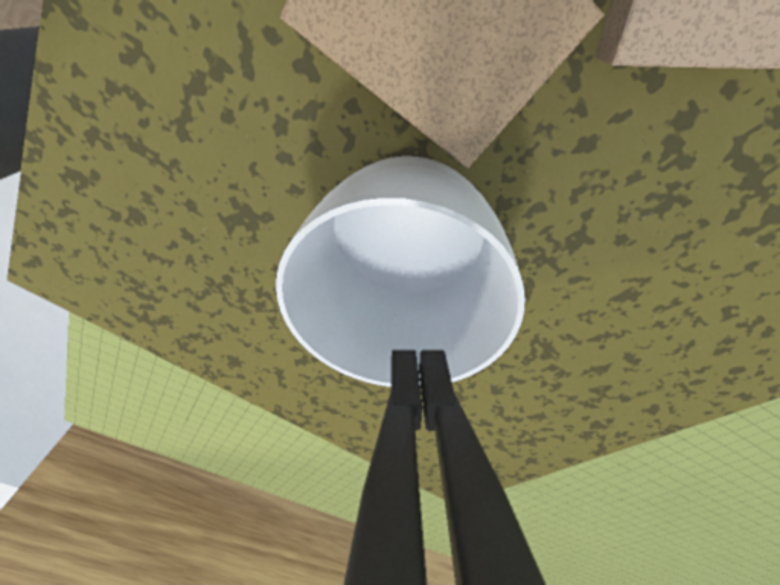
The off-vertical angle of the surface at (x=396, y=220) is 90 degrees.
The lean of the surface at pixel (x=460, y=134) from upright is 90 degrees.
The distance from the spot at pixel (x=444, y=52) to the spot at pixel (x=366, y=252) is 11.6 cm.
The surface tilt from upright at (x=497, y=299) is 5 degrees.
